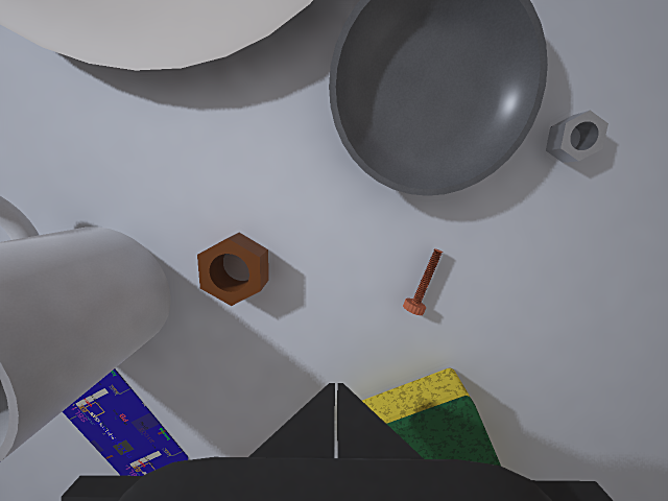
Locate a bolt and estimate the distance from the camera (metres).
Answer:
(415,301), 0.153 metres

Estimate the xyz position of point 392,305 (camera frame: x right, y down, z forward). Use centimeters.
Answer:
(3.5, 3.2, 16.2)

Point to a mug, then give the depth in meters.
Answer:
[68, 316], 0.106 meters

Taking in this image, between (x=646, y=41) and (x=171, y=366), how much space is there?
0.306m

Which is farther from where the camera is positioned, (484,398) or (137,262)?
(484,398)

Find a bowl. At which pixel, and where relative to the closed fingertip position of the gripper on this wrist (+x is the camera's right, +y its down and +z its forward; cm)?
(436, 89), offset (4.8, -13.5, 1.7)

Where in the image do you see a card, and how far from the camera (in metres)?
[123,428], 0.189 metres

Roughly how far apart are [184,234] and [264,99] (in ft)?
0.278

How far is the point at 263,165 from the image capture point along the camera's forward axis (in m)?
0.145

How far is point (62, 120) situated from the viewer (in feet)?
0.468

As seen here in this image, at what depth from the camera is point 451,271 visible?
0.513 feet

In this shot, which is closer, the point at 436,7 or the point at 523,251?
the point at 436,7

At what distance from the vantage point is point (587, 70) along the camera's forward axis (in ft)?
0.429

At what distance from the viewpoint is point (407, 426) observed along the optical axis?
147 millimetres

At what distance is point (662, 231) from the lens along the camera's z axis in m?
0.148

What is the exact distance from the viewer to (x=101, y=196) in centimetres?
15.2

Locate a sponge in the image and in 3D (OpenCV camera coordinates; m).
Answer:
[436,419], at (0.054, 0.089, 0.145)

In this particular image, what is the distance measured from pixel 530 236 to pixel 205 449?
24.9 centimetres

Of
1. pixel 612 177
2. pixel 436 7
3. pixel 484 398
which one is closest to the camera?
pixel 436 7

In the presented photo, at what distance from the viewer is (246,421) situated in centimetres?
18.6

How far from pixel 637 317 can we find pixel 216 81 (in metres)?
0.265

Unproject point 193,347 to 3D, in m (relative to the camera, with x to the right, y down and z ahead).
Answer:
(-0.088, 0.061, 0.173)

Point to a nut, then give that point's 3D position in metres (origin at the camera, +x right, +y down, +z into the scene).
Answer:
(219, 277), at (-0.063, 0.015, 0.152)
